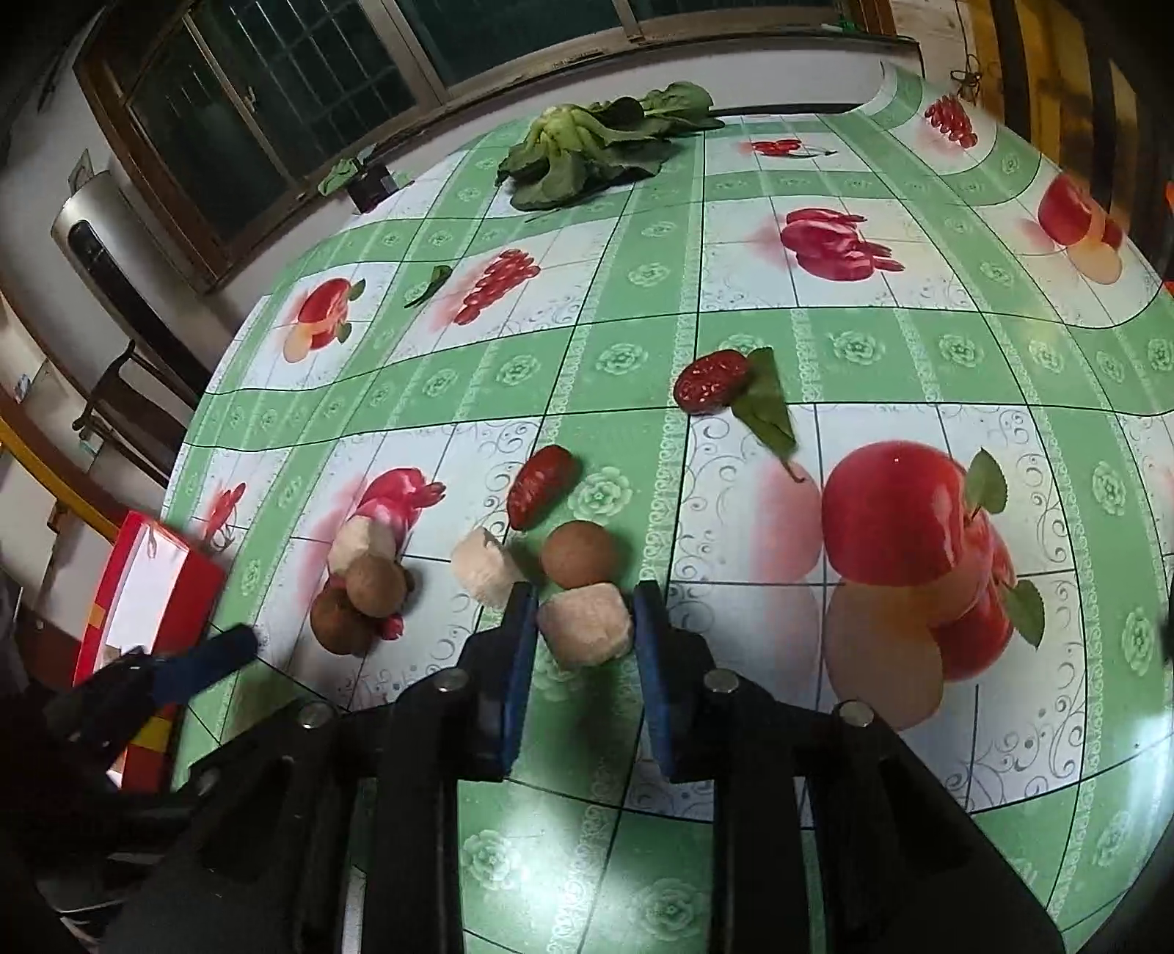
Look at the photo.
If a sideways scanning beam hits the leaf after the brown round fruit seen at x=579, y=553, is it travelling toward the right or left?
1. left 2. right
2
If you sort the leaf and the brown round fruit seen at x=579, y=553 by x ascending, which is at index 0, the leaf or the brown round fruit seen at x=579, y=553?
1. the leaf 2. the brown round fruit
2
